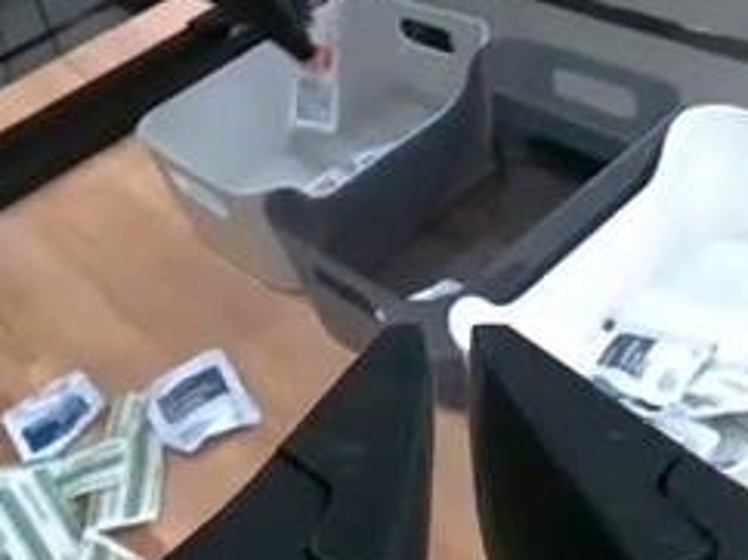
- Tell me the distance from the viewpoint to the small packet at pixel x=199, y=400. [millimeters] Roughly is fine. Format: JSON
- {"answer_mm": 518}
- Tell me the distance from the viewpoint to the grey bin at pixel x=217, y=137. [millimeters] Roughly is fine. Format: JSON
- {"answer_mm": 649}
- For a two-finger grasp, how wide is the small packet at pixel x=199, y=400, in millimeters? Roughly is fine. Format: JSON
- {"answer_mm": 47}
